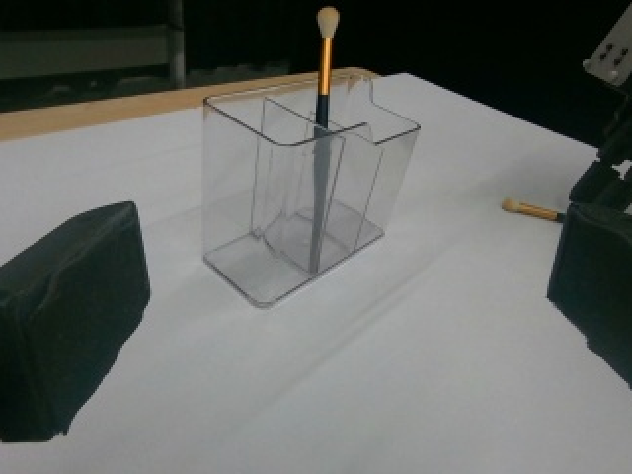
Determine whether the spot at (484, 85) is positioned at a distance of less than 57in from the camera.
Yes
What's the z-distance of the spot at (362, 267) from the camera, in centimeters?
About 29cm from the camera.
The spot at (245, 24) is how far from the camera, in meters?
That's 2.39m.
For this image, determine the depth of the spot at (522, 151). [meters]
0.51m, roughly.
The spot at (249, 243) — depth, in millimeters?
I'd say 226mm.
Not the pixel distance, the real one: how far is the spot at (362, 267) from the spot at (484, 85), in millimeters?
Around 915mm, point to point.
